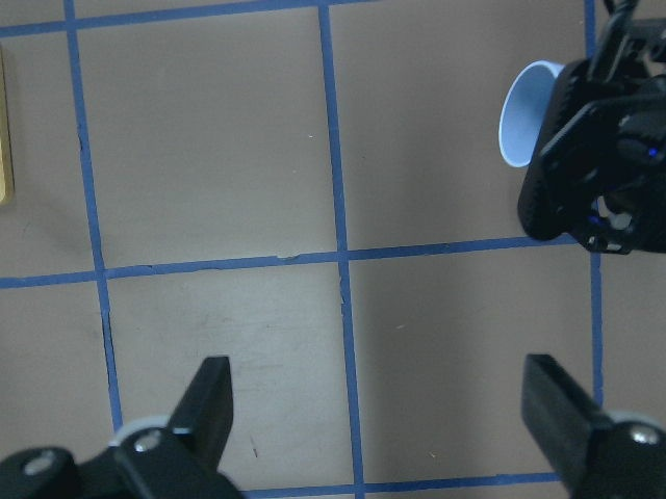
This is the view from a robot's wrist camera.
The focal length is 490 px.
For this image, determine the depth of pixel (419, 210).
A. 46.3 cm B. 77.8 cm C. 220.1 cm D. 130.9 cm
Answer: A. 46.3 cm
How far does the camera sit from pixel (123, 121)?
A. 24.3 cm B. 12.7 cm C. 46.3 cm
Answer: C. 46.3 cm
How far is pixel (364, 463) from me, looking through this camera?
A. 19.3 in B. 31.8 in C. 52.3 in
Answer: A. 19.3 in
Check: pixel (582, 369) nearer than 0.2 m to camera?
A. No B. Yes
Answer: A. No
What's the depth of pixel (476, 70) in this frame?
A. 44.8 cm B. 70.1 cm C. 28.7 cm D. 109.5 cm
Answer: A. 44.8 cm
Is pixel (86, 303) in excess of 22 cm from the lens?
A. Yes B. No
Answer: A. Yes
